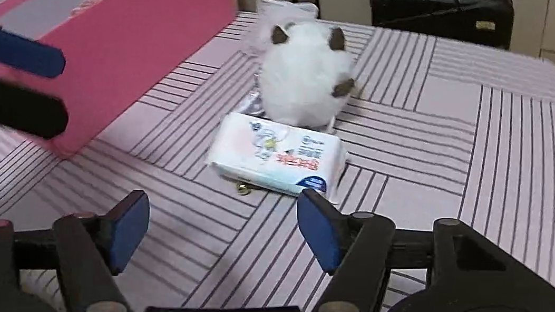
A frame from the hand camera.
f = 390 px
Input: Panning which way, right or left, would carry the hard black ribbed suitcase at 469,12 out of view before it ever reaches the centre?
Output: left
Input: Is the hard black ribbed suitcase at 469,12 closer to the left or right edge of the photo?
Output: right
